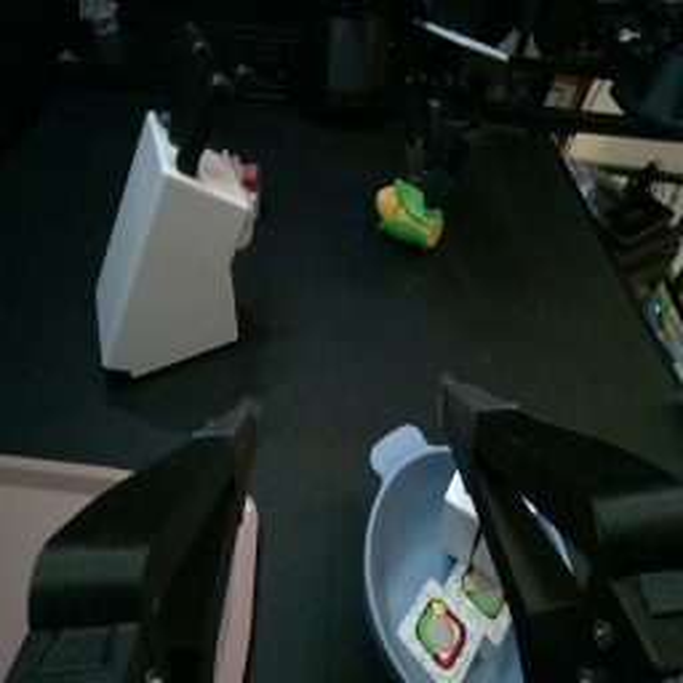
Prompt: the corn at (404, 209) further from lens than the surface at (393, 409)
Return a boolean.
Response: True

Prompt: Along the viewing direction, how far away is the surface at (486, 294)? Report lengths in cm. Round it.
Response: 45 cm.

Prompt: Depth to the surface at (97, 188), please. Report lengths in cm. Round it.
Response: 49 cm.

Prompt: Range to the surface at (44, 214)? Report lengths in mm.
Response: 458 mm.

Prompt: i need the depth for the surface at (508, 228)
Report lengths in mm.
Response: 515 mm.

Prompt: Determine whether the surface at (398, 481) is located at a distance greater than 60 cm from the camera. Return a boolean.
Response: False

